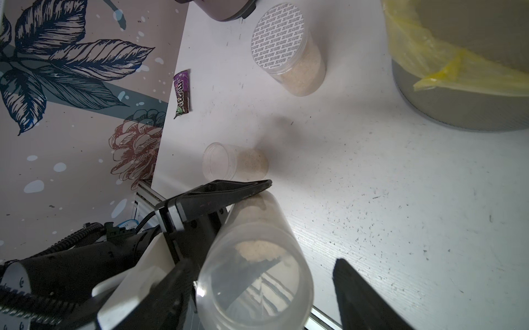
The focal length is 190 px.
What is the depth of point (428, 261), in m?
0.256
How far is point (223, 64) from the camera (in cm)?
47.4
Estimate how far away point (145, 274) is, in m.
0.107
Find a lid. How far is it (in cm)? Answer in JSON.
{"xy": [280, 29], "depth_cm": 25.3}
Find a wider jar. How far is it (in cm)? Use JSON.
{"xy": [285, 51], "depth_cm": 24.9}
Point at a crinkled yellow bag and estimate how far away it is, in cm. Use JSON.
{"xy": [445, 65], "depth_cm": 12.5}
